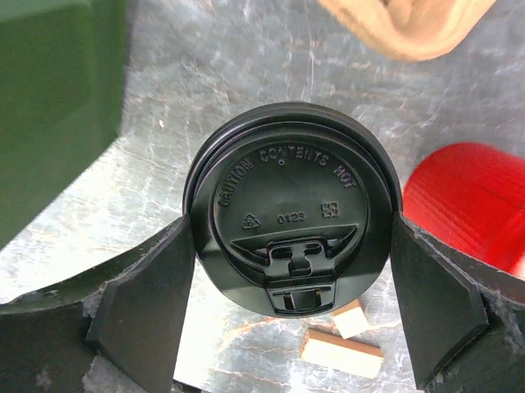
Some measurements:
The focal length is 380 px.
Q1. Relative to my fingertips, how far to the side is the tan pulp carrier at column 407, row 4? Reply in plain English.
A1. Should be 7.5 cm to the right.

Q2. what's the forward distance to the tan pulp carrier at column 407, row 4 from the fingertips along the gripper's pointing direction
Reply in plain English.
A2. I'd say 17.2 cm.

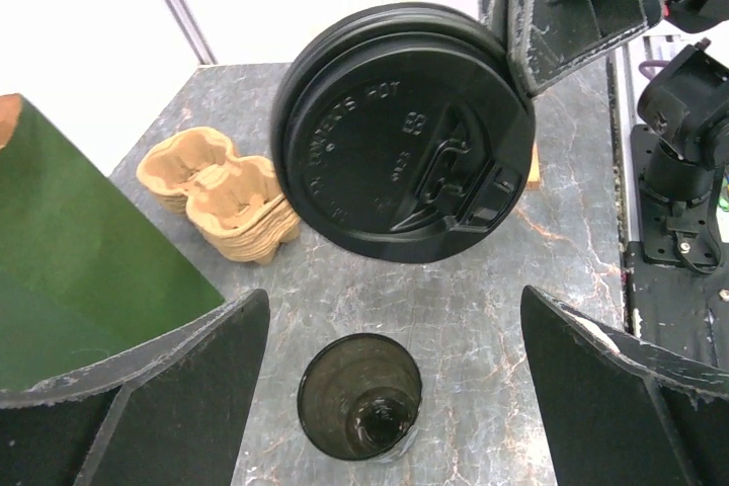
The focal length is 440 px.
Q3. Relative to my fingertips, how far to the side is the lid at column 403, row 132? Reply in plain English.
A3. Should be 0.4 cm to the right.

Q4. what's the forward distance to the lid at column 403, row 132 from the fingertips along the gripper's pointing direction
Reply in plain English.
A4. I'd say 2.8 cm.

